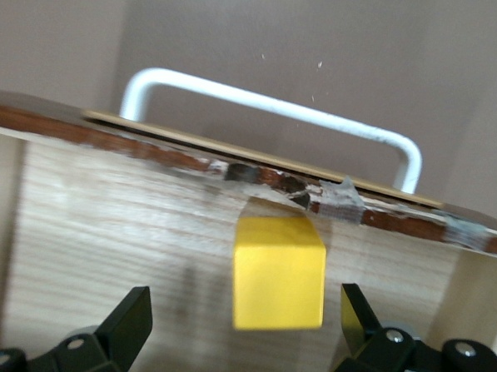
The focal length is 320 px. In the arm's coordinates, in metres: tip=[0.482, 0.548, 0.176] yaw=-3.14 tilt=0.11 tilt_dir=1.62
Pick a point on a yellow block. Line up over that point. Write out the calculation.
Yellow block: pixel (278, 272)
Where the gripper would land: (247, 290)
Offset right in the picture ≈ 0.015 m
Offset up in the picture ≈ 0.017 m
Picture right, in the arm's axes = (cos(yaw), sin(yaw)) = (cos(-3.14), sin(-3.14)) = (-1.000, -0.002)
Picture up, in the arm's axes = (-sin(yaw), cos(yaw)) = (0.002, -1.000)
Move = offset right × picture right + offset up × picture up = 0.015 × (-1.000, -0.002) + 0.017 × (0.002, -1.000) = (-0.015, -0.017) m
Target = tip + move = (0.482, 0.548) + (-0.015, -0.017) = (0.467, 0.531) m
Distance to move = √((-0.015)² + (-0.017)²) = 0.023 m
Lined up already (within 0.02 m)? 0.023 ≥ 0.02, so no
